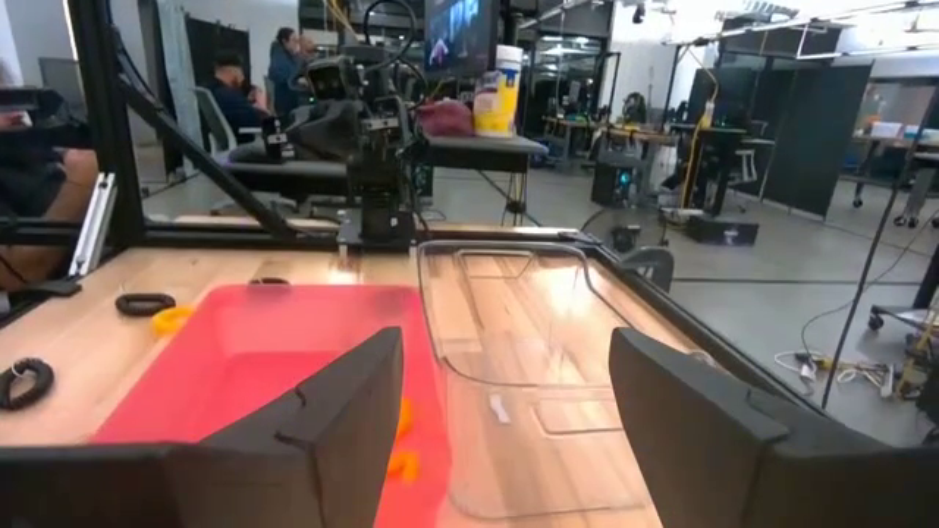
the red tray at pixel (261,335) L/R of the gripper ... left
